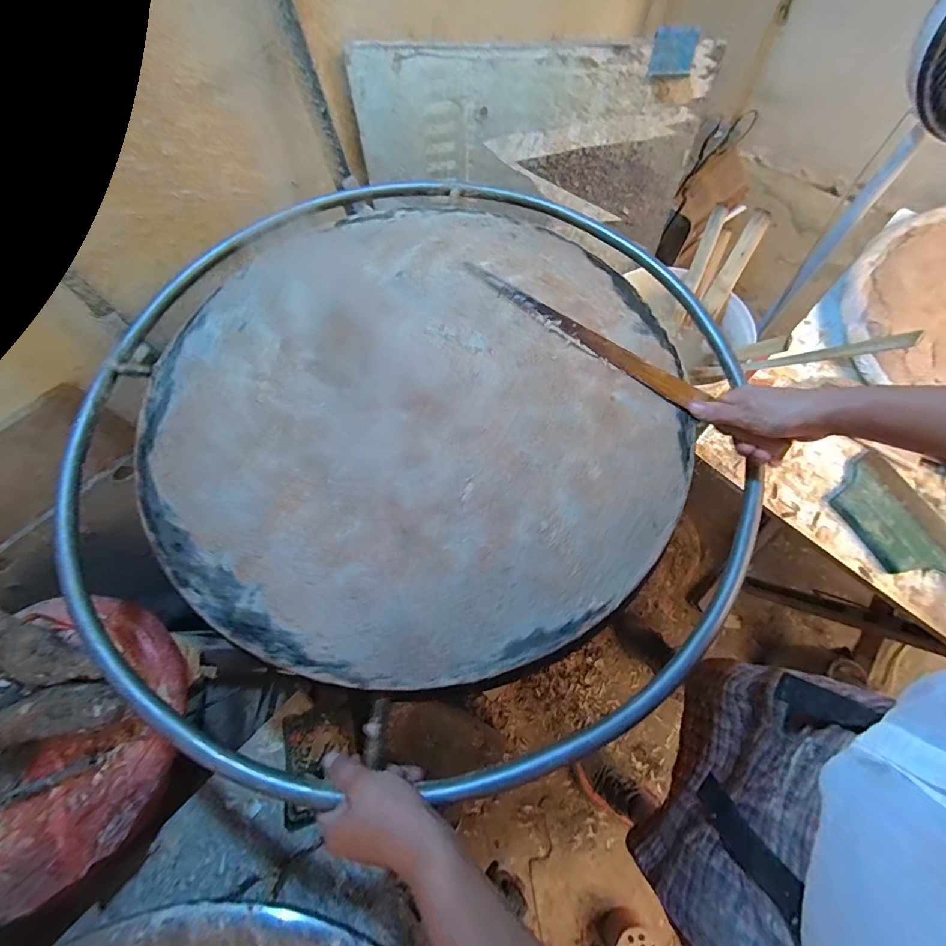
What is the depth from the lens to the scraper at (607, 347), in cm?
54.1
